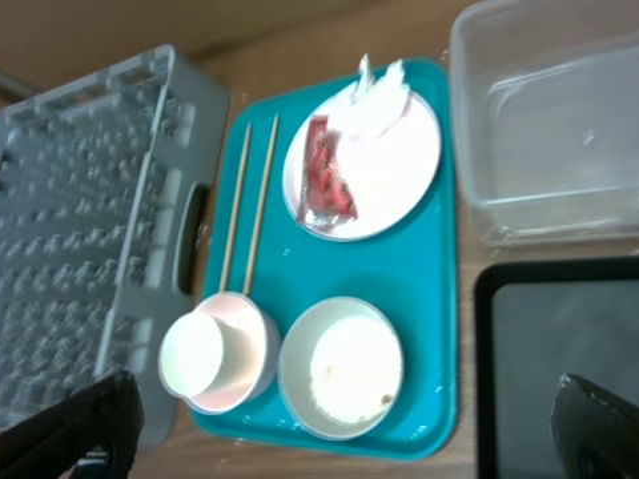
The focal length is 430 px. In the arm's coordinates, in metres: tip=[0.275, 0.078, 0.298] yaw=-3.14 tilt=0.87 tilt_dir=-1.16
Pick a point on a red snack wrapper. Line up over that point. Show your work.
Red snack wrapper: pixel (326, 206)
Spot straight below the gripper: (503, 393)
Error right in the picture ≈ -0.163 m
Error up in the picture ≈ 0.192 m
Picture right, in the arm's axes = (cos(yaw), sin(yaw)) = (cos(-3.14), sin(-3.14)) = (-1.000, -0.002)
Picture up, in the arm's axes = (-sin(yaw), cos(yaw)) = (0.002, -1.000)
Move = error right × picture right + error up × picture up = -0.163 × (-1.000, -0.002) + 0.192 × (0.002, -1.000) = (0.163, -0.192) m
Goal = tip + move = (0.275, 0.078) + (0.163, -0.192) = (0.438, -0.114) m
Distance to move = √(0.163² + (-0.192)²) = 0.252 m
Already lined up (within 0.02 m)? 0.252 ≥ 0.02, so no
